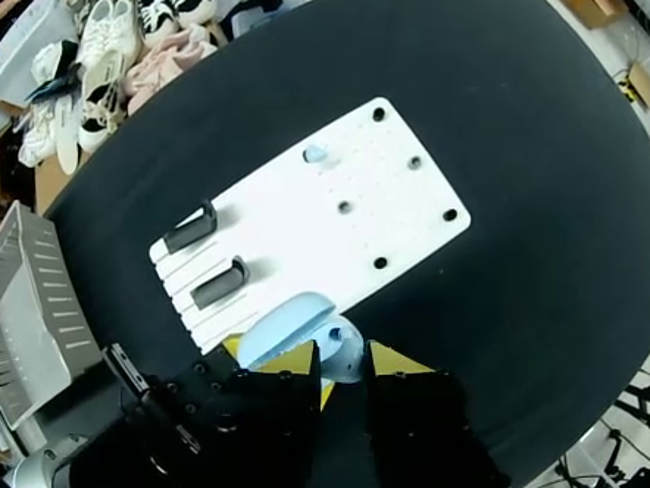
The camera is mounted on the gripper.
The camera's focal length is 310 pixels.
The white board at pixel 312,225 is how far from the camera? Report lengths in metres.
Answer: Estimated at 0.287m.
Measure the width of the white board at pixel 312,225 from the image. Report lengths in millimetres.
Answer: 158mm wide.
